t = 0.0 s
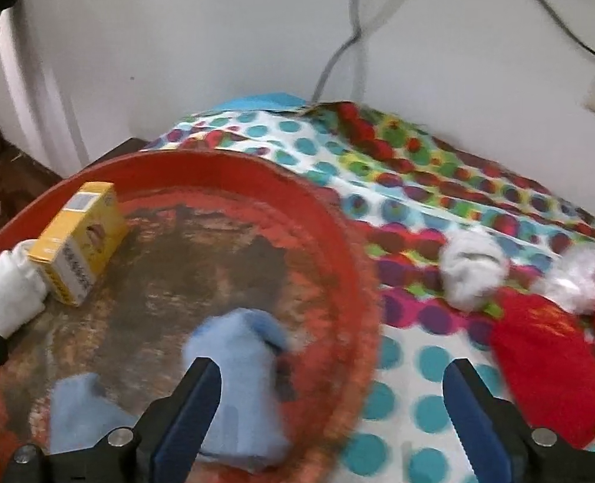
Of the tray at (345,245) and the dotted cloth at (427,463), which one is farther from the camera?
tray
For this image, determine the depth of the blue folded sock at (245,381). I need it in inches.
6.0
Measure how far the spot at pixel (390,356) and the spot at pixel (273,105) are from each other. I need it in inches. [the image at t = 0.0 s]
11.7
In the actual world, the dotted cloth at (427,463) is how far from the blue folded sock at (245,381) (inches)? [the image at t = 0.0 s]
4.2
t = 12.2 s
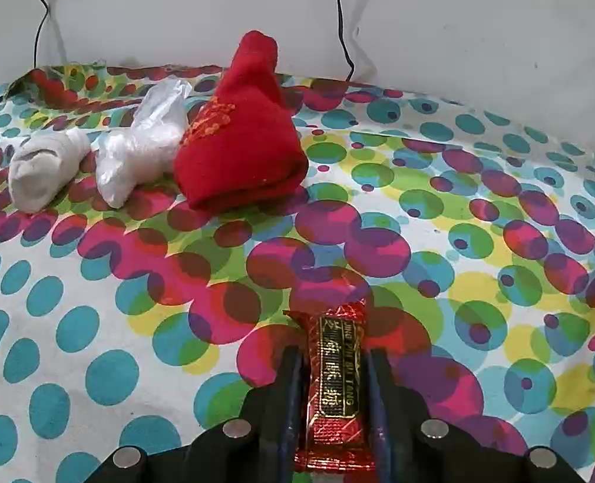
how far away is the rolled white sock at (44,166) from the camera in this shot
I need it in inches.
7.3
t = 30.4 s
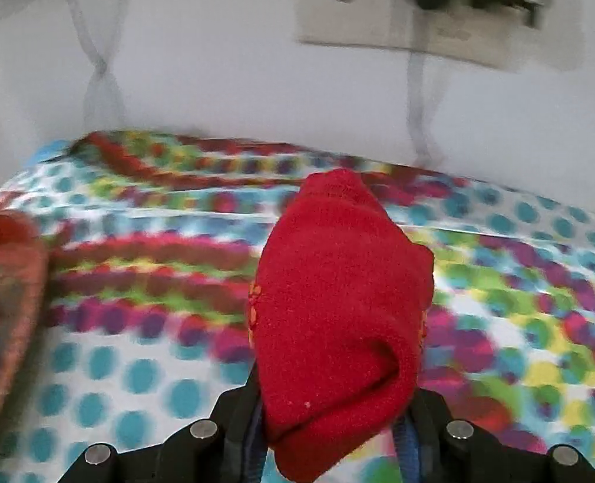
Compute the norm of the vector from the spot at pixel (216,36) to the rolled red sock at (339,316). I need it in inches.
12.8
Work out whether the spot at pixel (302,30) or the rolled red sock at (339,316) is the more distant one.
spot at pixel (302,30)
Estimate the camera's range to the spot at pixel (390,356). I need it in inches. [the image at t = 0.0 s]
8.2
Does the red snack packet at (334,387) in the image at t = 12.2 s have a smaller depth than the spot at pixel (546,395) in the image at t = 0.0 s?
Yes
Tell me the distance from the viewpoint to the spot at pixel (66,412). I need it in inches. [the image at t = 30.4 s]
6.9
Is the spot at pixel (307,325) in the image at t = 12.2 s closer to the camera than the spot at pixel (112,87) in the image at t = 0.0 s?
Yes
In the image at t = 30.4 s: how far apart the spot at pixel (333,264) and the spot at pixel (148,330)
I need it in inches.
6.8
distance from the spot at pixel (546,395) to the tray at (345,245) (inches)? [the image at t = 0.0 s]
6.1
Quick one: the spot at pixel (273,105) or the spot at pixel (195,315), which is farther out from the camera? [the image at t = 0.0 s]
spot at pixel (273,105)
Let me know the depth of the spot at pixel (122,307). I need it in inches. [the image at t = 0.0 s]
9.3
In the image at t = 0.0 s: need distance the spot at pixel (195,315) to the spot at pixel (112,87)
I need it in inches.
27.7
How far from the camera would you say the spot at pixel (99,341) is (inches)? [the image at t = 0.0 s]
8.4
